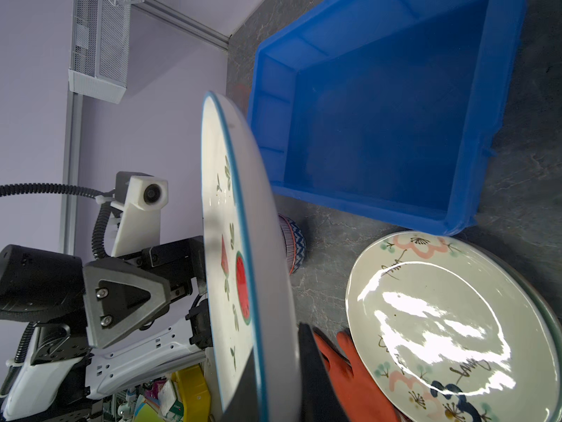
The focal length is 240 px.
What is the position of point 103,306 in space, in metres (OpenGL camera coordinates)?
(-0.142, -0.071, -0.193)

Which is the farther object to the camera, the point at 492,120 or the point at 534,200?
the point at 534,200

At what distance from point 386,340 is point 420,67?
1.066 ft

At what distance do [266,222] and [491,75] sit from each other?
206mm

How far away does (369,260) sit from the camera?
31.5cm

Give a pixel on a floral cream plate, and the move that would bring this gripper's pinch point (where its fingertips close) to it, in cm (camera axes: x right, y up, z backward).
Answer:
(453, 329), offset (18.1, -6.9, -15.3)

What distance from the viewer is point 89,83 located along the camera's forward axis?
538 mm

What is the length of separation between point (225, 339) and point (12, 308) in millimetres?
202

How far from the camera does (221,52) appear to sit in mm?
809

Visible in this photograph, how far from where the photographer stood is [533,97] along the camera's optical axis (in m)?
0.21

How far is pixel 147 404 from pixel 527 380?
929 mm

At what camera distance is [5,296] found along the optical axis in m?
0.21

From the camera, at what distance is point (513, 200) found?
225 millimetres

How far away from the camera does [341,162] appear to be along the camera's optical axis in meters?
0.38

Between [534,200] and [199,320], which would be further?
[199,320]

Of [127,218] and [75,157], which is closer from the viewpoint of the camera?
[127,218]

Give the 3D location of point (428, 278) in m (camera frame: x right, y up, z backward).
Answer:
(0.167, -0.071, -0.268)

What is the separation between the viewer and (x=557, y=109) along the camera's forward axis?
0.20 metres
